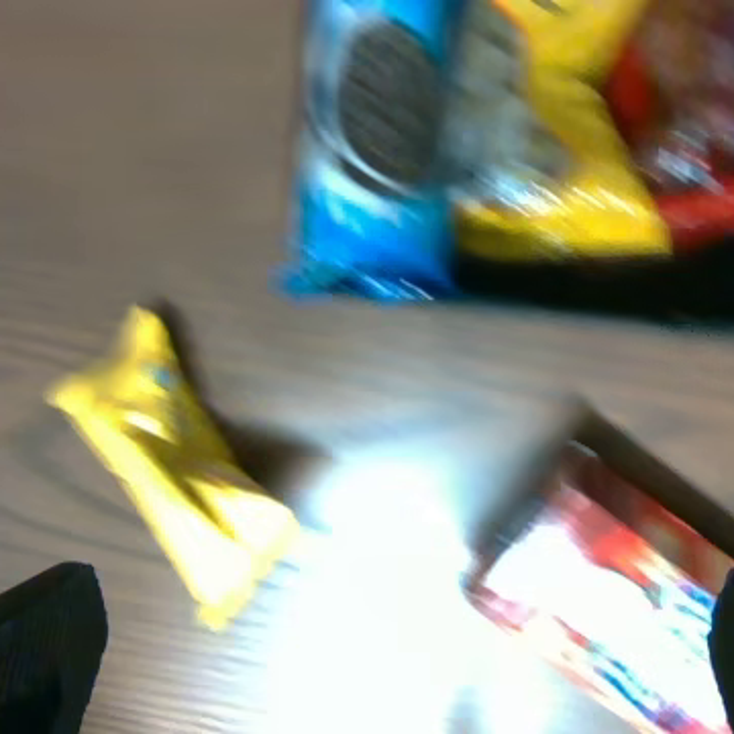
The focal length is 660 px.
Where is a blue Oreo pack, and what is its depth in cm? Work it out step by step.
Location: (372, 227)
Opposite edges: (300, 144), (438, 150)
Apparent size = √((438 - 300)² + (150 - 144)²) = 138 px
Physical size ≈ 4.0 cm
Depth = focal length × physical size / apparent size = 660 × 4.0 / 138 = 19.1 cm
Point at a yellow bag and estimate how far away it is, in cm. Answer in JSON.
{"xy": [553, 200], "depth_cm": 21.5}
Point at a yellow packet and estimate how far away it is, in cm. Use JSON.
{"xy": [223, 529], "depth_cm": 26.8}
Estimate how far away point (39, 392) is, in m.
0.301
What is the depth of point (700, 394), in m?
0.269
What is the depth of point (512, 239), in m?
0.225
